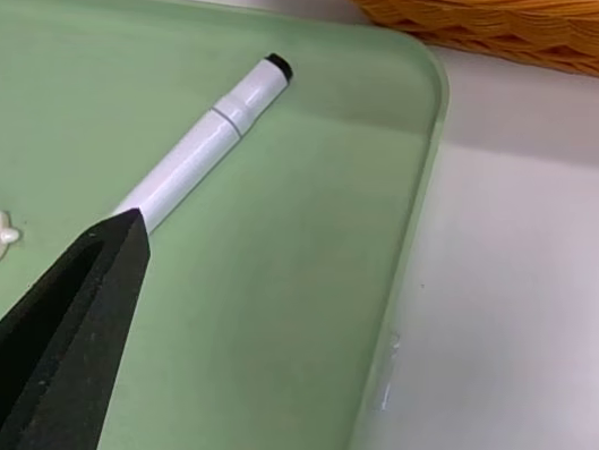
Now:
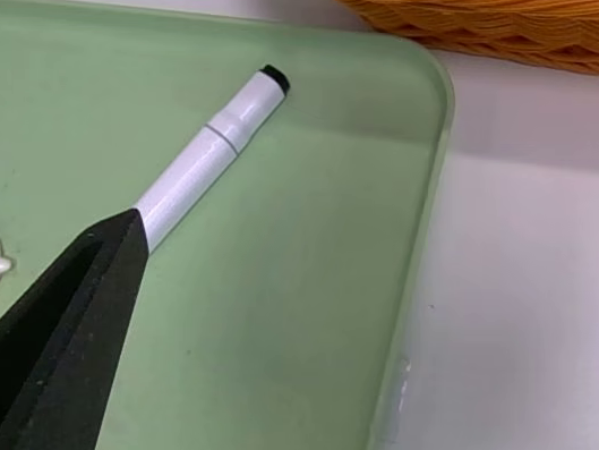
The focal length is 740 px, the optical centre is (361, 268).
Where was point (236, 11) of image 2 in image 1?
[243, 0]
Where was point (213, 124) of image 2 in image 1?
[219, 107]
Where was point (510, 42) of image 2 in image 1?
[502, 40]
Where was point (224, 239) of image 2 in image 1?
[226, 217]
